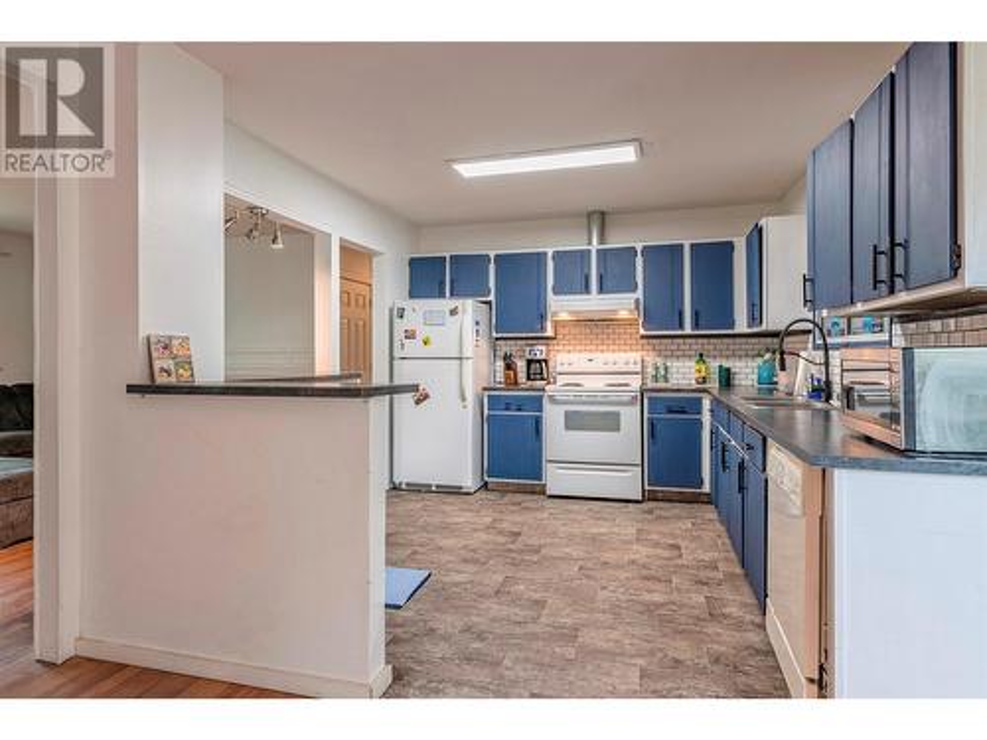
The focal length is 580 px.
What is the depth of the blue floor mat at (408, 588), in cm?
292.8
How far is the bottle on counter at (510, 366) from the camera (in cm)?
544.5
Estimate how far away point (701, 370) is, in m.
5.102
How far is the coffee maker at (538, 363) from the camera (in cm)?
553.9
